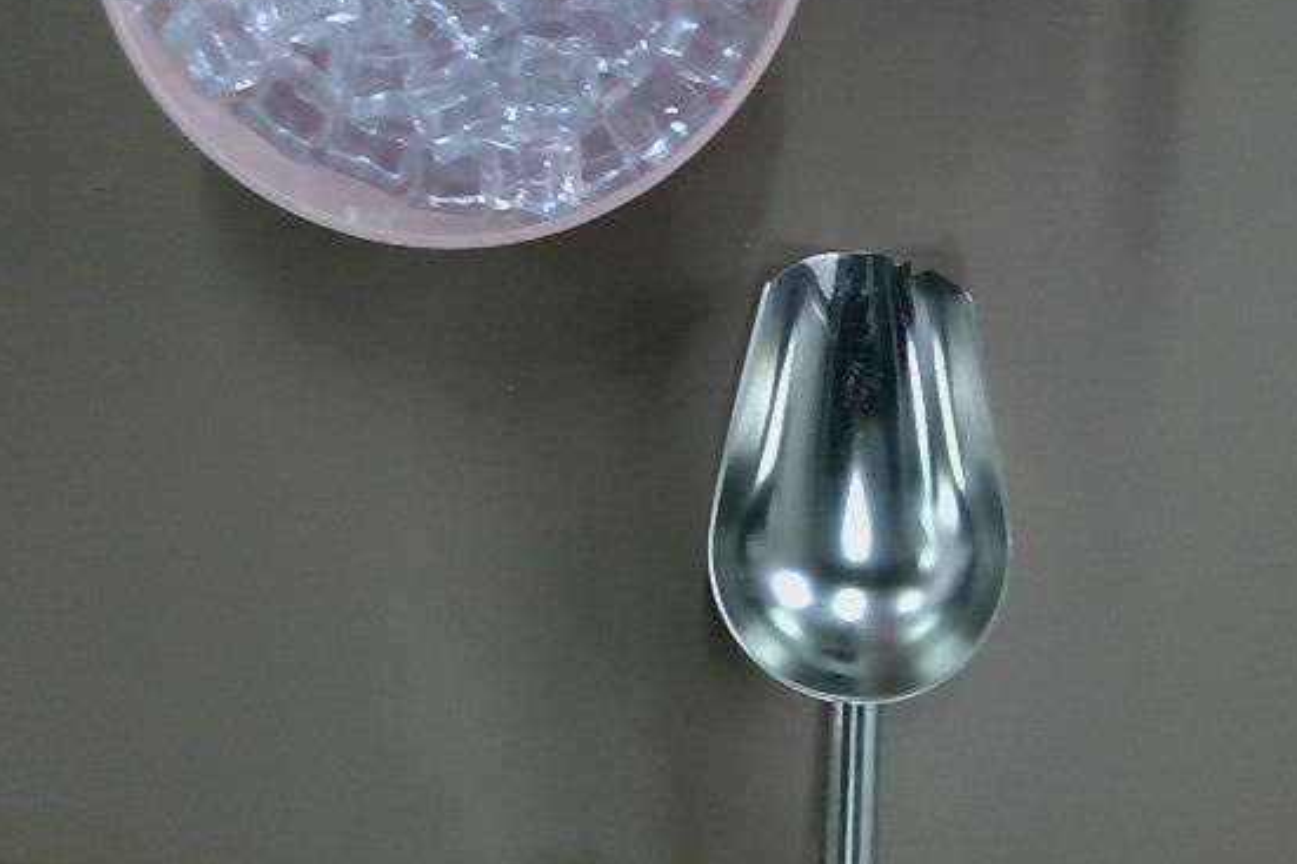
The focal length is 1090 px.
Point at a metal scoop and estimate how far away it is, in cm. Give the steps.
Location: (857, 530)
Edge pixels: (708, 558), (997, 602)
Span in the image = √((997 − 708)² + (602 − 558)²) = 292 px
True span ≈ 9.5 cm
Distance = focal length × true span / span in the image = 1090 × 9.5 / 292 = 35.5 cm
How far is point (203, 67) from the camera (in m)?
0.307
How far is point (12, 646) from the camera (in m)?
0.406
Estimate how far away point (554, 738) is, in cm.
40.0
